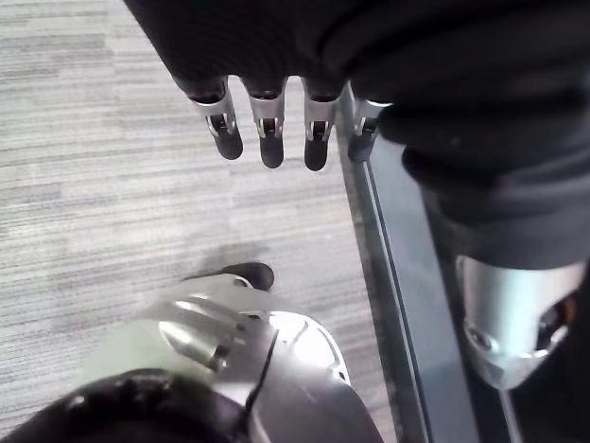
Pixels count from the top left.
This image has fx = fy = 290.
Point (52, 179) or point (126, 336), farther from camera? Point (52, 179) lies farther out.
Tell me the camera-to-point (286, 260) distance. About 58.5 centimeters.
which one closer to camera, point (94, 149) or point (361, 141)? Point (361, 141), I think.
